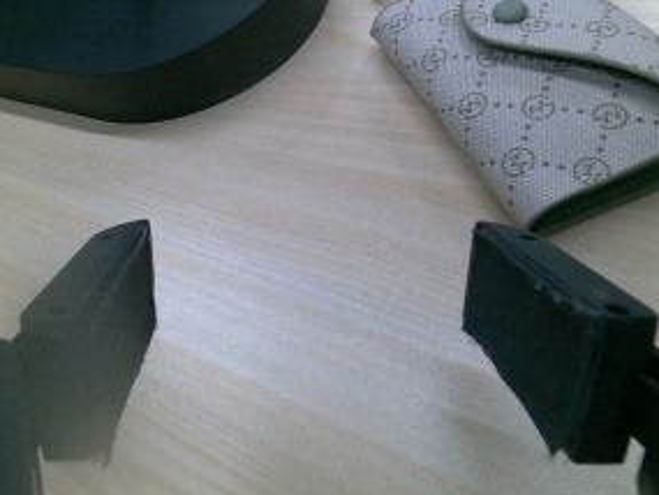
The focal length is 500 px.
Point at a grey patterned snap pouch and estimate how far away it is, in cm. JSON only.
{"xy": [563, 93], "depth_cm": 14.4}
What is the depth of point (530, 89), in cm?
14.8
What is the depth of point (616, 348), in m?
0.065
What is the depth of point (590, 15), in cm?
15.2
